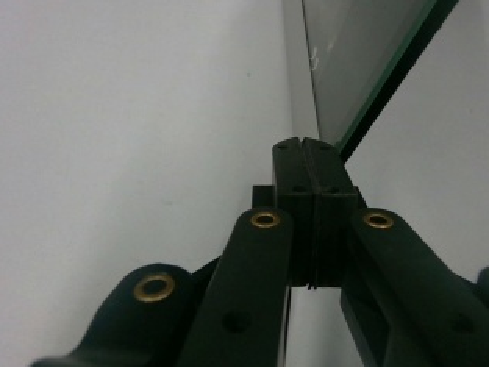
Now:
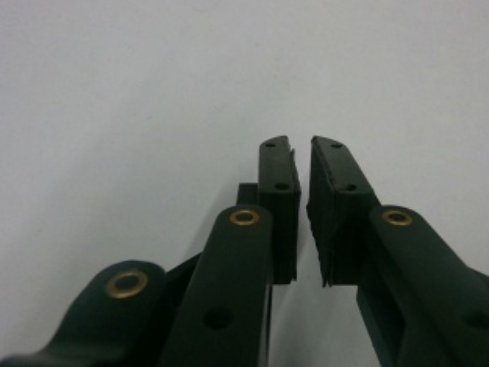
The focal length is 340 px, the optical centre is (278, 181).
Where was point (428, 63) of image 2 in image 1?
[460, 195]
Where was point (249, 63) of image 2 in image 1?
hidden
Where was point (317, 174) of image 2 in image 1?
on the gripper
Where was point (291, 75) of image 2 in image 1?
hidden
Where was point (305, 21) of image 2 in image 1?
hidden
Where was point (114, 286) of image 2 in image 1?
on the gripper
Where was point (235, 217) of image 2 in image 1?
on the gripper
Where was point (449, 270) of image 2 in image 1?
on the gripper
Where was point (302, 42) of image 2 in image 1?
hidden
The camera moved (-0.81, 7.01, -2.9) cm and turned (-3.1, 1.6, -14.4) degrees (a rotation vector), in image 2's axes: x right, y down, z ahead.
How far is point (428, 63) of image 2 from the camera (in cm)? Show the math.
Same point in image 1: (460, 195)
Lens distortion: small
Corrected for the turn = (460, 195) rotated by (3.1, -1.6, 14.4) degrees = (441, 220)
Shift in y = 220 - 63 = 157 px
Pixels from centre = 220 - 181 = 39 px
Depth = (focal length * move down - pixels from centre * move ahead) / shift = (340 * 7.01 - 39 * (-2.9)) / 157 = (2383.4 - (-113.1)) / 157 = 2496.5 / 157 = 15.9 cm
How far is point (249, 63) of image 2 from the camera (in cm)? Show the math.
Same point in image 1: hidden, so can't triangulate
Depth ≈ 14.8 cm
